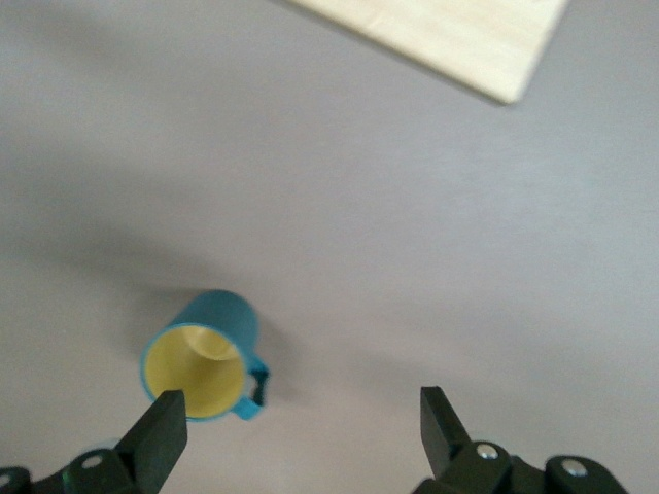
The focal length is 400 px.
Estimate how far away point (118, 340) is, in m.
0.392
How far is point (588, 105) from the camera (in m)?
0.374
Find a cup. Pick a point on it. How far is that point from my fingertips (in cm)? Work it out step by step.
Where the fingertips would meet: pixel (305, 393), depth ≈ 16.4 cm
Cup: pixel (202, 355), depth ≈ 37.7 cm
Ahead = object depth - fingertip depth = 37.7 - 16.4 = 21.3 cm
Right of the fingertips ≈ -11.2 cm
Down from the fingertips ≈ 4.2 cm
Straight-line distance = √(ahead² + right² + down²) = √(21.3² + (-11.2)² + 4.2²) = 24.4 cm
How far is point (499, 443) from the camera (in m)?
0.431
